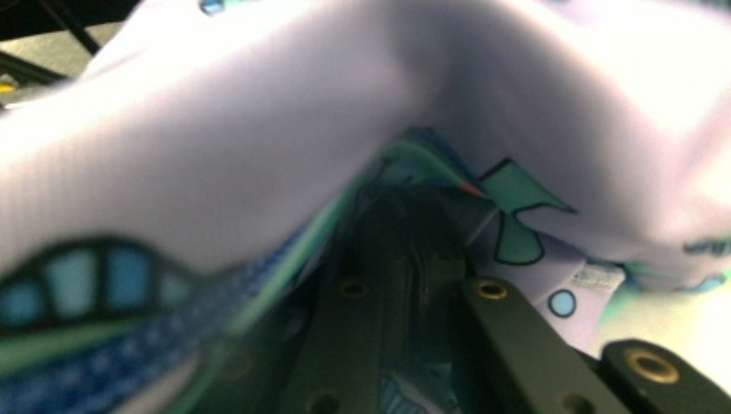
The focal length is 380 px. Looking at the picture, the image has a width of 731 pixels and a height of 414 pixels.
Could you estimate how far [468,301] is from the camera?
67 millimetres

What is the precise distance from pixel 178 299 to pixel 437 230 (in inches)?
2.20

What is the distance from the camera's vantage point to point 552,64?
62 millimetres

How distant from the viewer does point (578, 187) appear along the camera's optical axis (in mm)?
75

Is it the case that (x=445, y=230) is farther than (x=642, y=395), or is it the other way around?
(x=445, y=230)

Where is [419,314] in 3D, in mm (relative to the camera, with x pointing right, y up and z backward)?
(12, -22, -78)

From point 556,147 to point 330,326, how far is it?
0.172 ft

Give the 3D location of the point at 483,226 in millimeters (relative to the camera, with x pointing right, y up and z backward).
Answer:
(29, -5, -90)

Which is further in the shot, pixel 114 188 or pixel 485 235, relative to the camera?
pixel 485 235

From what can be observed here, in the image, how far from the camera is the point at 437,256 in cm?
8.1

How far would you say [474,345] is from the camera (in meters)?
0.063

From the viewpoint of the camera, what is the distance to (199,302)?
0.064 m

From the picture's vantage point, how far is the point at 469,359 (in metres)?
0.065

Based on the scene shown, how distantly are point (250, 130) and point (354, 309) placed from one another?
1.36 inches

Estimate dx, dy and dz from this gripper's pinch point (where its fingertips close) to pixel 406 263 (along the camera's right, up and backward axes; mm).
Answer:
(0, -4, 32)

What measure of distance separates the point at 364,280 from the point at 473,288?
0.068 ft

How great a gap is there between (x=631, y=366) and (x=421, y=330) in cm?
3.7

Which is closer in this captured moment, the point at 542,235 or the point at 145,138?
the point at 145,138

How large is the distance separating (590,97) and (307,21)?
1.95 inches

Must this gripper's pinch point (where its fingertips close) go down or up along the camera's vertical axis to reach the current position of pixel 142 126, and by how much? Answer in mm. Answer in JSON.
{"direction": "up", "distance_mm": 20}

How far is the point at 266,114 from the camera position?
0.202 feet

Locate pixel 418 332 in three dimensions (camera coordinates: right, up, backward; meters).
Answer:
(0.011, -0.026, -0.079)

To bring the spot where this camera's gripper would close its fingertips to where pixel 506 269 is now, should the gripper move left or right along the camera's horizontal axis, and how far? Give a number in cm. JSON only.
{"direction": "right", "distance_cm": 2.5}

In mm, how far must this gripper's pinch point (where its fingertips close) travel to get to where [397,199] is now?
19

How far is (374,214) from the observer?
0.093m
